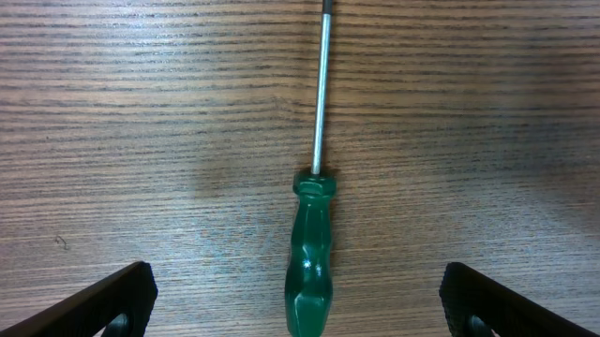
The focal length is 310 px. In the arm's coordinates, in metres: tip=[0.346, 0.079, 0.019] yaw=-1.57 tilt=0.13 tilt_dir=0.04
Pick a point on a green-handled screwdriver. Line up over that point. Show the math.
Green-handled screwdriver: pixel (309, 286)
Where the gripper would land: (298, 247)
Error right in the image ≈ 0.004 m
Error up in the image ≈ -0.016 m
Image right, in the arm's axes = (cos(yaw), sin(yaw)) = (cos(-1.57), sin(-1.57)) = (0.001, -1.000)
Image up, in the arm's axes = (-sin(yaw), cos(yaw)) = (1.000, 0.001)
Move = error right · image right + error up · image up = 0.004 · (0.001, -1.000) + (-0.016) · (1.000, 0.001) = (-0.016, -0.004) m
New position = tip + move = (0.346, 0.079) + (-0.016, -0.004) = (0.330, 0.075) m
Distance to move = √((-0.016)² + (-0.004)²) = 0.016 m
Already lined up (within 0.02 m)? 0.016 < 0.02, so yes
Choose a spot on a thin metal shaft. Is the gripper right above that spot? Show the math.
Thin metal shaft: pixel (325, 23)
Where the gripper would land: (298, 247)
Error right in the image ≈ 0.008 m
Error up in the image ≈ 0.075 m
Image right, in the arm's axes = (cos(yaw), sin(yaw)) = (cos(-1.57), sin(-1.57)) = (0.001, -1.000)
Image up, in the arm's axes = (-sin(yaw), cos(yaw)) = (1.000, 0.001)
Move = error right · image right + error up · image up = 0.008 · (0.001, -1.000) + 0.075 · (1.000, 0.001) = (0.075, -0.008) m
New position = tip + move = (0.346, 0.079) + (0.075, -0.008) = (0.421, 0.071) m
Distance to move = √(0.075² + (-0.008)²) = 0.075 m
Lined up (within 0.02 m)? 0.075 ≥ 0.02, so no
